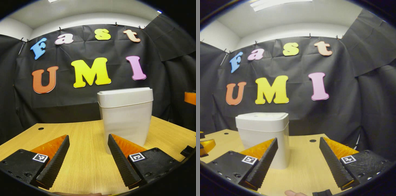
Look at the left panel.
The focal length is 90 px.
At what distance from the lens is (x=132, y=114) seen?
234mm

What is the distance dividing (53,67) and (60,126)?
2.001ft

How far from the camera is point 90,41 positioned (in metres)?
0.722

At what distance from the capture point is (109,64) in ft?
2.394

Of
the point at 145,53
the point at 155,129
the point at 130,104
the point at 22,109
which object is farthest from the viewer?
the point at 145,53

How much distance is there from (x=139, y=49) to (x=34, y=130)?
1299 millimetres

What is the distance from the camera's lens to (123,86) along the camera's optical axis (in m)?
0.730

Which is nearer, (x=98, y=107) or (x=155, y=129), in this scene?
(x=155, y=129)

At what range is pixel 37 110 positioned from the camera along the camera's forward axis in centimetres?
65.9

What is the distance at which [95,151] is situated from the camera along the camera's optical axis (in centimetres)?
31.3

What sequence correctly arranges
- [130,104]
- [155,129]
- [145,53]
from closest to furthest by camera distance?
[130,104], [155,129], [145,53]

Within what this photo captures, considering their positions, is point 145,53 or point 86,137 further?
point 145,53

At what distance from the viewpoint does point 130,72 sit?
2.386 ft

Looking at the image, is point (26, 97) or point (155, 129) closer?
point (155, 129)

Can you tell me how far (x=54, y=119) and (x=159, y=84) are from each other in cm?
110.8

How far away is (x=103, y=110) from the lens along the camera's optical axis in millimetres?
236

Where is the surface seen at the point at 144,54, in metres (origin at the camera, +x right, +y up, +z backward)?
(0.499, 0.512, -0.722)

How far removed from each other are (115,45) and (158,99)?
2.564ft

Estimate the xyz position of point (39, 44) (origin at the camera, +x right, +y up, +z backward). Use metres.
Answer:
(-0.646, 0.711, -0.646)

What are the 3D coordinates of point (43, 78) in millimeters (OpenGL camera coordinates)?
(-513, 221, -686)

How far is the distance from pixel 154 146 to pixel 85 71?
769 millimetres

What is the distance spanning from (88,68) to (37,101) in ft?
1.911

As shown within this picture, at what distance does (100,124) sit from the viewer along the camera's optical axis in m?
0.619
